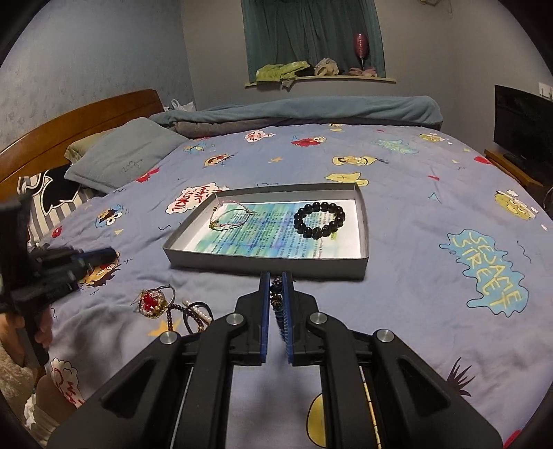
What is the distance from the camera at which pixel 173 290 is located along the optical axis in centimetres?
27.3

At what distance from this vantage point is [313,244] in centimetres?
29.9

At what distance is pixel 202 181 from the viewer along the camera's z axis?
591 mm

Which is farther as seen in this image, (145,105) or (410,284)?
(145,105)

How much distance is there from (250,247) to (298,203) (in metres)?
0.14

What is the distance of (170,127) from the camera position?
121.2 centimetres

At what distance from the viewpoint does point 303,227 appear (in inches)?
12.64

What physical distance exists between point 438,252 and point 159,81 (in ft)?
7.60

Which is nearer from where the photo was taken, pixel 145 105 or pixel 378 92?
pixel 145 105

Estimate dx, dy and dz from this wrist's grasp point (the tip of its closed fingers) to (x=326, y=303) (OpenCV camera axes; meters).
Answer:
(0.054, 0.045, 0.082)

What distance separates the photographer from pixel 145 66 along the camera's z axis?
124.2cm

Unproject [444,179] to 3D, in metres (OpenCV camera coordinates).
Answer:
(0.414, -0.114, 0.384)

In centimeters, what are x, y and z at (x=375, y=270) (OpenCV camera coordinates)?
(12.4, 5.4, 23.4)

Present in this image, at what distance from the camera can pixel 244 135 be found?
997 mm

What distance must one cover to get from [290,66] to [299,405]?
2.41 meters

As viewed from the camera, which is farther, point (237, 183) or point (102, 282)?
point (237, 183)

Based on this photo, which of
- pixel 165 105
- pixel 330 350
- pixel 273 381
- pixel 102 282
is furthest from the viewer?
pixel 165 105

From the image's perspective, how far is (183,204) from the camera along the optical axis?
1.605 ft

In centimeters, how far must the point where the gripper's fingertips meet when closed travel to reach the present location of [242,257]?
12.9

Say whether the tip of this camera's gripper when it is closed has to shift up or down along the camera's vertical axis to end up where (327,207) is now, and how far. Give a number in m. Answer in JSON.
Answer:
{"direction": "up", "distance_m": 0.070}

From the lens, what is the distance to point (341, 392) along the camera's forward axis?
4.3cm

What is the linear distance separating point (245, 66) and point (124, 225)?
86.24 inches

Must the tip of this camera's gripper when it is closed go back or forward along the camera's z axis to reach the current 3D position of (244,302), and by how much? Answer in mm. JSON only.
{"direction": "back", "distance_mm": 36}

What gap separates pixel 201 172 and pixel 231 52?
2.02 meters

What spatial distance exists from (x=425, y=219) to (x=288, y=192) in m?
0.26

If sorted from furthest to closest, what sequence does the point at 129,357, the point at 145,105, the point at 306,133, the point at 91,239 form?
the point at 145,105
the point at 306,133
the point at 91,239
the point at 129,357

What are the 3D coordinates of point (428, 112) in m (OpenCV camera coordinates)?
(0.848, -0.625, 0.808)
